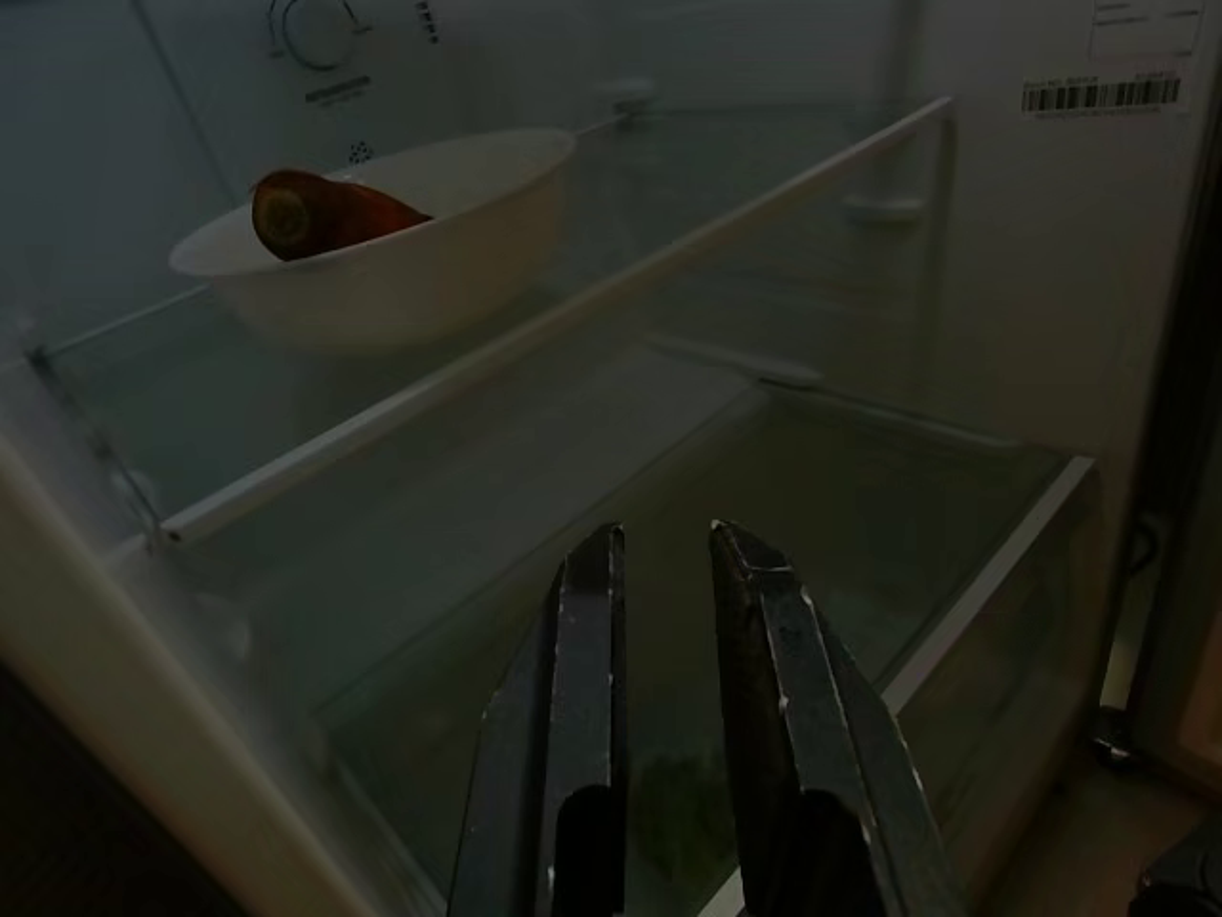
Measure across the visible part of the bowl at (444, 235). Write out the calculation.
Real size ≈ 12.6 cm
Edges: (231, 307), (562, 196)
Size in pixels = √((562 - 231)² + (307 - 196)²) = 349 px
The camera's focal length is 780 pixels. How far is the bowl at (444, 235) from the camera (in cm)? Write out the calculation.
Depth = focal length · real size / size in pixels = 780 · 12.6 / 349 = 28.2 cm
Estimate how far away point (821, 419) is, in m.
0.633
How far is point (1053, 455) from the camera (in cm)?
52.5
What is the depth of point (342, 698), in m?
0.480
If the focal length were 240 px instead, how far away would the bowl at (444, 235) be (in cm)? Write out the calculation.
Depth = focal length · real size / size in pixels = 240 · 12.6 / 349 = 8.7 cm
